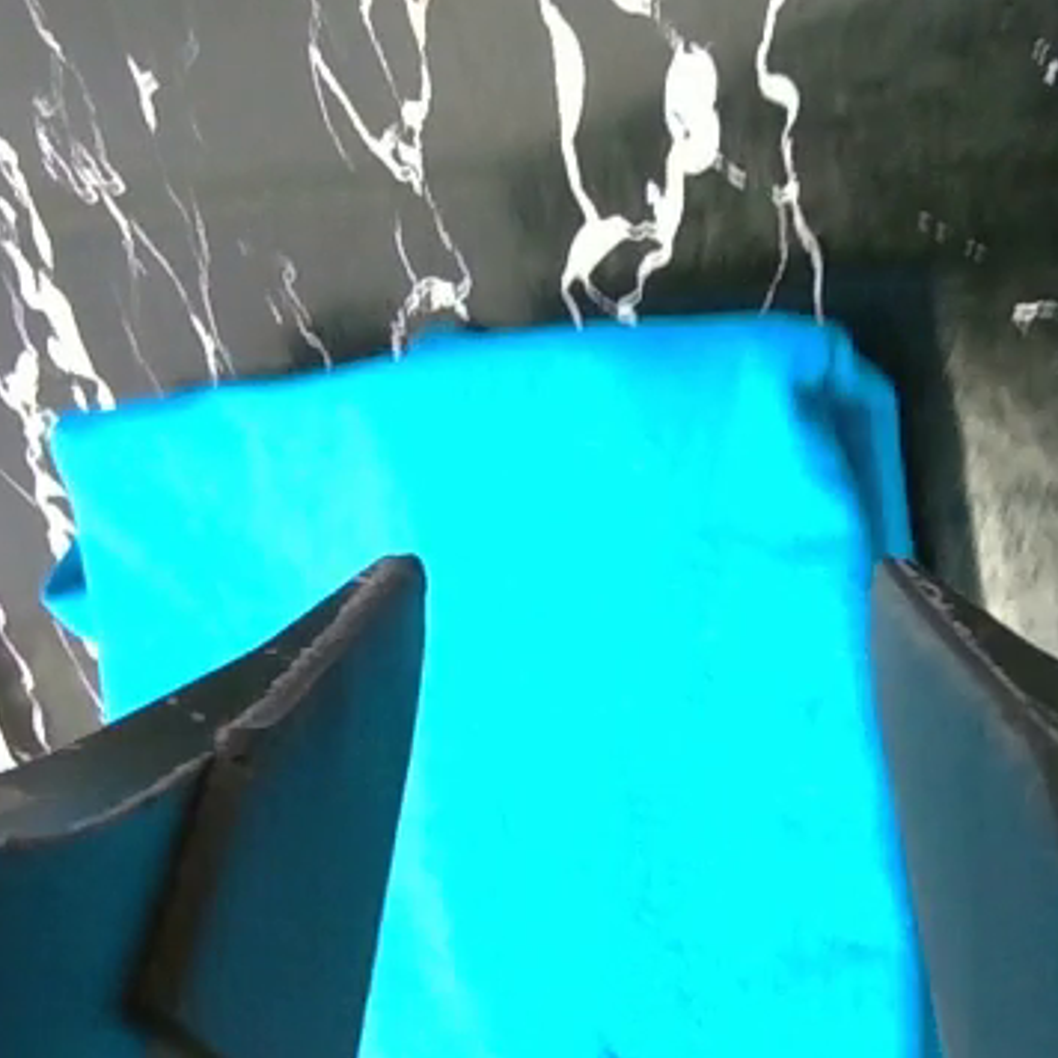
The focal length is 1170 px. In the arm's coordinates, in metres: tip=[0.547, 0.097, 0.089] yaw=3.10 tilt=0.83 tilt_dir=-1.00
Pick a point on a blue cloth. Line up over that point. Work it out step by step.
Blue cloth: pixel (649, 919)
Spot straight below the gripper: (807, 496)
Gap right in the image ≈ -0.030 m
Gap up in the image ≈ -0.088 m
Image right, in the arm's axes = (cos(yaw), sin(yaw)) = (cos(3.10), sin(3.10)) = (-0.999, 0.042)
Image up, in the arm's axes = (-sin(yaw), cos(yaw)) = (-0.042, -0.999)
Move = gap right · image right + gap up · image up = -0.030 · (-0.999, 0.042) + (-0.088) · (-0.042, -0.999) = (0.034, 0.087) m
Goal = tip + move = (0.547, 0.097) + (0.034, 0.087) = (0.581, 0.184) m
Length of the move = √(0.034² + 0.087²) = 0.093 m
Lined up to begin with (within 0.02 m)? 0.093 ≥ 0.02, so no
